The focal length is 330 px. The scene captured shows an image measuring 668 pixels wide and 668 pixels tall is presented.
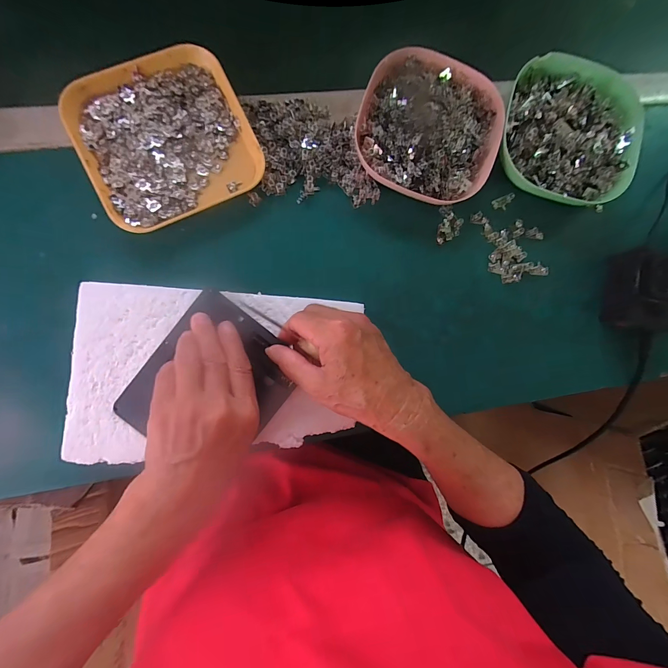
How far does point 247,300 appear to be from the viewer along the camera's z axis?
0.301 metres

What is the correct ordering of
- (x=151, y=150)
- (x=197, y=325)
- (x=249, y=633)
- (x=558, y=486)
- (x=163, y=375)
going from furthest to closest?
(x=558, y=486), (x=151, y=150), (x=197, y=325), (x=163, y=375), (x=249, y=633)

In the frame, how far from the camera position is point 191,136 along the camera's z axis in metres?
0.310

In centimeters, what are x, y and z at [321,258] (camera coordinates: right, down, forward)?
(-1.3, -7.5, 33.5)

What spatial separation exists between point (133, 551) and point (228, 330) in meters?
0.157

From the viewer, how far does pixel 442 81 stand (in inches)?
12.72

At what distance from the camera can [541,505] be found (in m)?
0.280

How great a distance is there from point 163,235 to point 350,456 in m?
0.304

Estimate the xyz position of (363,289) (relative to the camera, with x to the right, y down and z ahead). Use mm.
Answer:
(29, -45, 338)

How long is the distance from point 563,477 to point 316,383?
0.599 meters

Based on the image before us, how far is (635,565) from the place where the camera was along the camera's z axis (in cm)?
51.0

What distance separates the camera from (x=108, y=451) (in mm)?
283

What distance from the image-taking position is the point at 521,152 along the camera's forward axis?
1.106 feet

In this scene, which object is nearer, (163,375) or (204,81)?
(163,375)

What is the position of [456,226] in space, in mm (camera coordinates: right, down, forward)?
(124, -109, 339)

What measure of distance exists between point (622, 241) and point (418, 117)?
0.244 m

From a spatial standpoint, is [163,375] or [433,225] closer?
[163,375]

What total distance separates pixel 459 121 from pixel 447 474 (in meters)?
0.310

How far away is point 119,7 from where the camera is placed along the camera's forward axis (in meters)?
0.369

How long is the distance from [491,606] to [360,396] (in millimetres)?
154

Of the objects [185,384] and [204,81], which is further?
[204,81]

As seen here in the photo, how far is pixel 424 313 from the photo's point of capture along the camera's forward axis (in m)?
0.335

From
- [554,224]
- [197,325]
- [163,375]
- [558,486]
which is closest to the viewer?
[163,375]
